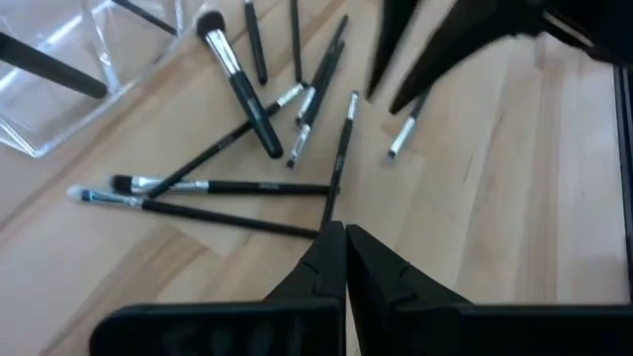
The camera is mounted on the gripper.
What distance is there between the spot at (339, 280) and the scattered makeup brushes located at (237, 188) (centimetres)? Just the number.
13.7
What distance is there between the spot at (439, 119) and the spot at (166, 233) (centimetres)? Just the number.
22.6
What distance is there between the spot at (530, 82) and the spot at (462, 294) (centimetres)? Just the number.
26.0
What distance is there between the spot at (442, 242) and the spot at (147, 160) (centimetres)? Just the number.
19.6
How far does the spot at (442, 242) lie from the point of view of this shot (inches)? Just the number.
8.6
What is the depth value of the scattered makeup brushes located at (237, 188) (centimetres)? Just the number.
19.3
